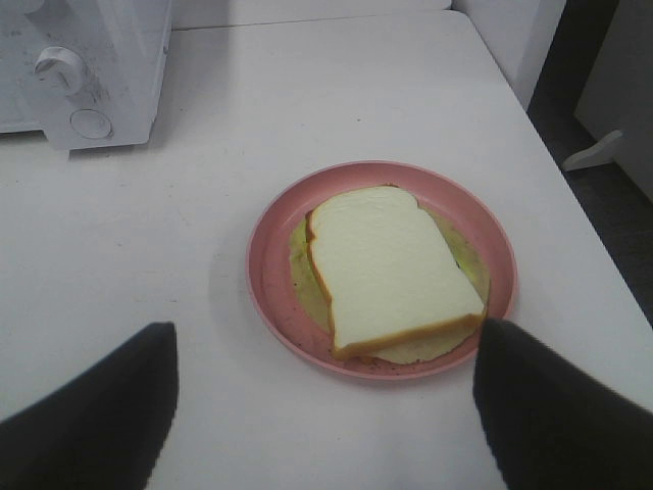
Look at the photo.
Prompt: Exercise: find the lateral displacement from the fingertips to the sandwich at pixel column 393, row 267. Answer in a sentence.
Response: The left-right offset of the sandwich at pixel column 393, row 267 with respect to the end effector is 54 mm right.

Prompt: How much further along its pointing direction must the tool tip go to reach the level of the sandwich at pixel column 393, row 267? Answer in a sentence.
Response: Along the gripper's pointing direction, the sandwich at pixel column 393, row 267 lies ahead of the fingertips by 234 mm.

